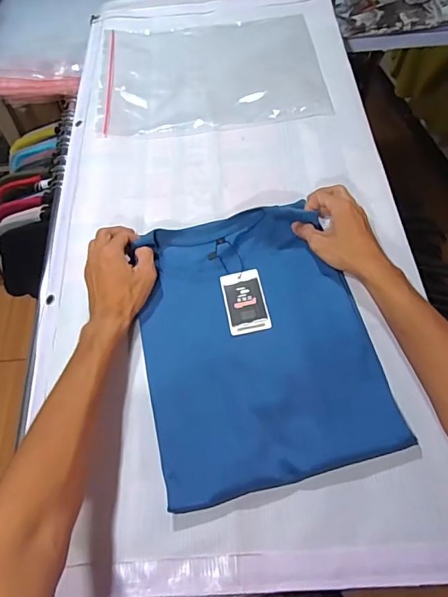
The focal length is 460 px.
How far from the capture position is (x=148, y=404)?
0.536 meters

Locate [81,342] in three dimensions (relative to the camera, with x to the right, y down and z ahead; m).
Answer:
(-0.164, 0.049, 0.529)

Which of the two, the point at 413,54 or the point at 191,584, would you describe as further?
the point at 413,54

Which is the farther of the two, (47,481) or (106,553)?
(106,553)

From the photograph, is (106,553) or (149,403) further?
(149,403)

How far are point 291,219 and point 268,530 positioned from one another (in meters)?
0.355

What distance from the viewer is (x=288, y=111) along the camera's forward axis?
72.8 centimetres

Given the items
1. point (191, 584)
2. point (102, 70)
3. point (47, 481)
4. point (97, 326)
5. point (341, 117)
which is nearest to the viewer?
point (47, 481)

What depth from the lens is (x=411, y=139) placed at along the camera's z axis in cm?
195.7

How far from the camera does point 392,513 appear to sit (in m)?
0.476

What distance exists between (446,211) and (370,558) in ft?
5.586

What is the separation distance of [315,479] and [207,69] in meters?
0.688

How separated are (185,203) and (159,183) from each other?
0.188ft

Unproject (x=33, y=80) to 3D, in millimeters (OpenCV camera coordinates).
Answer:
(-415, -474, 940)

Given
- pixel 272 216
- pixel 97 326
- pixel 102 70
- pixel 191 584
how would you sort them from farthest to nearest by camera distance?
pixel 102 70 → pixel 272 216 → pixel 97 326 → pixel 191 584

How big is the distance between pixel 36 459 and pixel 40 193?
74.0 cm

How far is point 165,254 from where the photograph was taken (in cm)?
61.6

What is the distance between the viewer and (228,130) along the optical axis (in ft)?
2.381

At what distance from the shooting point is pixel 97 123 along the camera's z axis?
28.73 inches

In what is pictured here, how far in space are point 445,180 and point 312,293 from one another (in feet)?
5.245

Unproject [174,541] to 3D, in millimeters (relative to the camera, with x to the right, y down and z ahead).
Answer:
(-48, 233, 471)

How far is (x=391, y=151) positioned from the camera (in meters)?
2.010

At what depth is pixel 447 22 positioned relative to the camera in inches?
38.50
